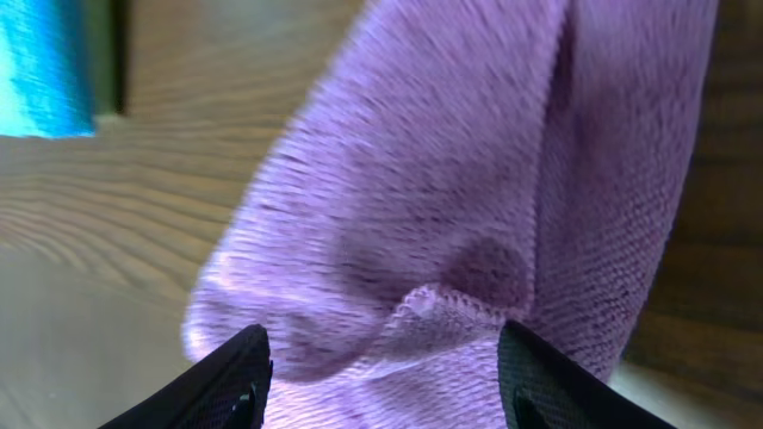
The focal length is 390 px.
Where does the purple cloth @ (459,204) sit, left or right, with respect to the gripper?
Right.
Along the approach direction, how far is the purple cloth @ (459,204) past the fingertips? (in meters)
About 0.032 m.
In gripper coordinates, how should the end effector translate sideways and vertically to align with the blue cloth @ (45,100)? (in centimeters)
19.0 cm left, 3.9 cm up.
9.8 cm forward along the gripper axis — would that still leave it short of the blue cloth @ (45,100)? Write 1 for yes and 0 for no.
1
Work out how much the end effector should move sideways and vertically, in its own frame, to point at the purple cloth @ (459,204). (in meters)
0.024 m right, 0.027 m up.
